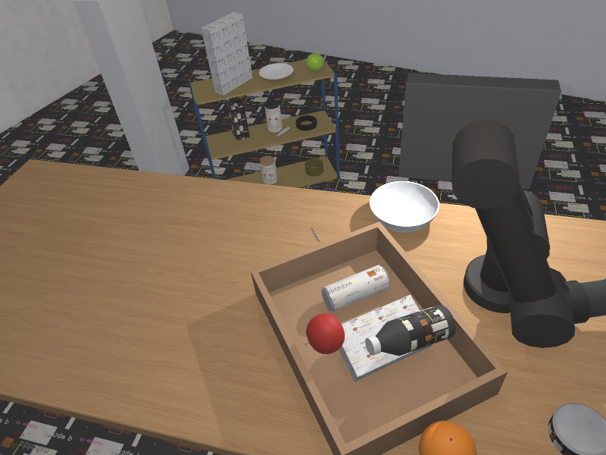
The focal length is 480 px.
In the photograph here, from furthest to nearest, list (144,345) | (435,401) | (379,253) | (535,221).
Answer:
(379,253), (144,345), (535,221), (435,401)

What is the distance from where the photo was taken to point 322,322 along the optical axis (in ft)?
2.650

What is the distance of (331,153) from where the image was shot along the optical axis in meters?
2.841

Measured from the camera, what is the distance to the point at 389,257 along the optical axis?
3.355ft

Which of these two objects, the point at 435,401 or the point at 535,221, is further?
the point at 535,221

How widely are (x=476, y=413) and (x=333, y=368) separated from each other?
0.823 feet

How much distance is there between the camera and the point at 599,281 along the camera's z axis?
0.860 metres

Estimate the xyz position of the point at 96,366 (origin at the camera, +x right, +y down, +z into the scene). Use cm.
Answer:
(-39.7, 26.7, 91.9)

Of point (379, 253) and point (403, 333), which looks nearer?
point (403, 333)

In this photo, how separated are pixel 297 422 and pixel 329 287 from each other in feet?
0.843

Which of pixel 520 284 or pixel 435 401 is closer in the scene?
pixel 435 401

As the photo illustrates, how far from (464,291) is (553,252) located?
0.766 ft

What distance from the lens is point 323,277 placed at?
3.389ft

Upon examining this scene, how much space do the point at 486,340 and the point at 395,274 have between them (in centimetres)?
22.3

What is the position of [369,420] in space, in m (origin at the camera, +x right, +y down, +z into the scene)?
(0.111, 0.324, 0.802)

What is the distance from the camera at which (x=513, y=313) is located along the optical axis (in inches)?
33.78

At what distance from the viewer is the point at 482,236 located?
108.7 centimetres

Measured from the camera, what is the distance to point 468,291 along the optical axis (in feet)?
3.159

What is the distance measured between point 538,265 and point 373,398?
36.0 cm

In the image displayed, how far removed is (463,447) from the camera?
69.2 centimetres

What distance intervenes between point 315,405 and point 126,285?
1.742 ft

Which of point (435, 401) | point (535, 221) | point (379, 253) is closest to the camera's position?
point (435, 401)

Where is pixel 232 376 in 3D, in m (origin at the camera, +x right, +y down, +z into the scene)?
(-0.129, 0.275, 0.883)
